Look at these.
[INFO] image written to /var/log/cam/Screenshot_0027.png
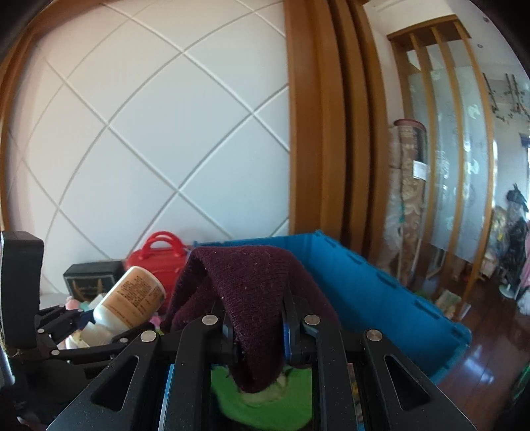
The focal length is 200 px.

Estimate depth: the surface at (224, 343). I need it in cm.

6.5 cm.

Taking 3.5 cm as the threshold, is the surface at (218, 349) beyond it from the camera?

Yes.

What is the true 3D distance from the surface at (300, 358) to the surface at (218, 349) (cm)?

3.0 cm.

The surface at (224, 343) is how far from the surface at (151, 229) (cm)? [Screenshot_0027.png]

61.1 cm.

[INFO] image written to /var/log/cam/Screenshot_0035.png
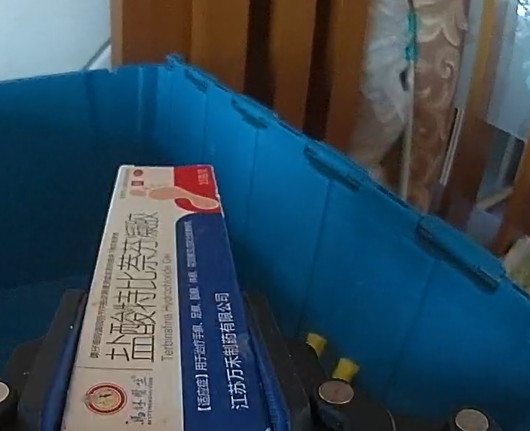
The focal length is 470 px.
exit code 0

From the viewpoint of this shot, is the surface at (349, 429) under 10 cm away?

Yes.

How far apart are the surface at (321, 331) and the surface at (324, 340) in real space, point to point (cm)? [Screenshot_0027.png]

0.5 cm.

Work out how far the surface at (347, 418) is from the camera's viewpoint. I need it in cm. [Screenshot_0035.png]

7.5 cm.

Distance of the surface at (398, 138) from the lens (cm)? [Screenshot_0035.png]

68.1 cm.

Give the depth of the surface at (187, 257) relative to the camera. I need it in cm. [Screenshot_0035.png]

12.5 cm.

